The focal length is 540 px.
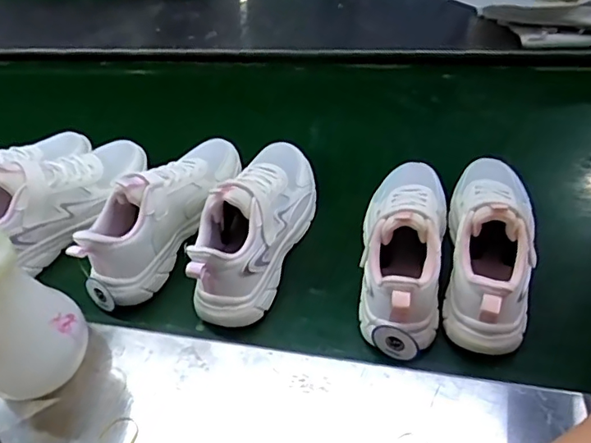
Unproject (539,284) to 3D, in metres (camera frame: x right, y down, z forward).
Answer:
(0.267, 0.069, 0.586)

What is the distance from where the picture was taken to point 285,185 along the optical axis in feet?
2.164

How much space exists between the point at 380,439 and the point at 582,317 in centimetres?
25.5

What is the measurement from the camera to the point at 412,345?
0.515 m

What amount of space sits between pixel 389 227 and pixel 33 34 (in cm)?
113.8

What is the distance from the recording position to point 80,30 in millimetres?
1153

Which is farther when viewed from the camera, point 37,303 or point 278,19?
point 278,19

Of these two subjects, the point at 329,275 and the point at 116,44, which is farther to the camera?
the point at 116,44

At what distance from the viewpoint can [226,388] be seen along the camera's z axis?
0.527 m

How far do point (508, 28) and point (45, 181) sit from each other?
727mm

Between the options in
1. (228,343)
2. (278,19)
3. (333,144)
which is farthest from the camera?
(278,19)

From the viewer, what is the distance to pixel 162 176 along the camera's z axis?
0.633 m

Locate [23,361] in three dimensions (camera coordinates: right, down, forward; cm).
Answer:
(-25.2, 13.0, 49.7)

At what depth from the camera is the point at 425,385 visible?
1.618 feet

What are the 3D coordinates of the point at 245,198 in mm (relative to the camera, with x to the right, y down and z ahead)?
(-54, -24, 572)

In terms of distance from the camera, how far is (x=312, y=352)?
54.3 centimetres

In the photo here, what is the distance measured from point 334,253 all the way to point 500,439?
0.962 feet

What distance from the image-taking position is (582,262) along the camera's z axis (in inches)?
24.08

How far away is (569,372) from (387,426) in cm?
19.8

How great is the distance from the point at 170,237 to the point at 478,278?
35.6 cm

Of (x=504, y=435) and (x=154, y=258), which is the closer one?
(x=504, y=435)

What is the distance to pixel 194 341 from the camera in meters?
0.560

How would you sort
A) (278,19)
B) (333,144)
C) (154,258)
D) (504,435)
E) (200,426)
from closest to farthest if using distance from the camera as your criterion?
(504,435), (200,426), (154,258), (333,144), (278,19)
